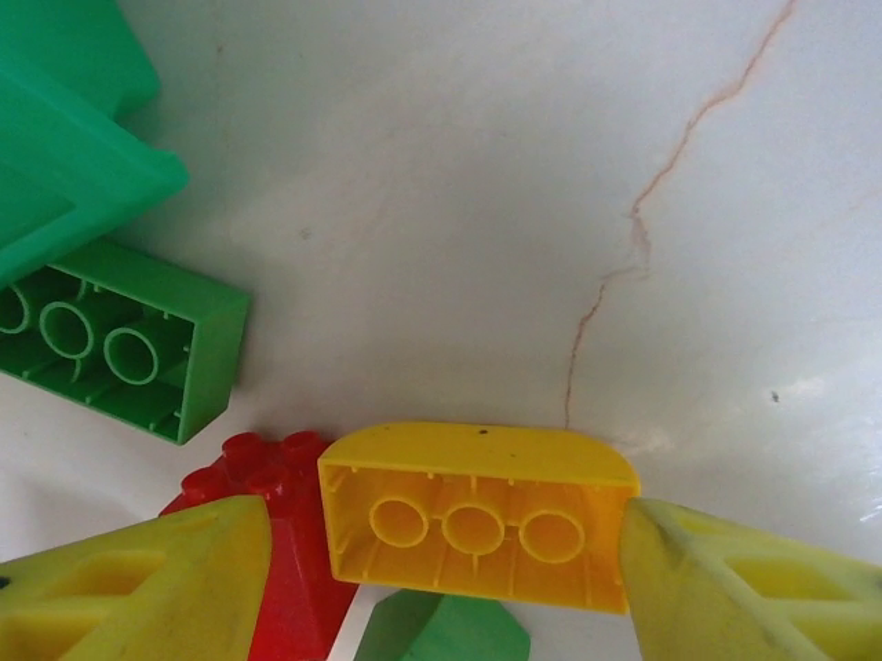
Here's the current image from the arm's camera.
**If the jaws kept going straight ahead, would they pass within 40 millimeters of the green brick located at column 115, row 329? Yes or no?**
no

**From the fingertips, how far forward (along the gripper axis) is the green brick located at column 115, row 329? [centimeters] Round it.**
3

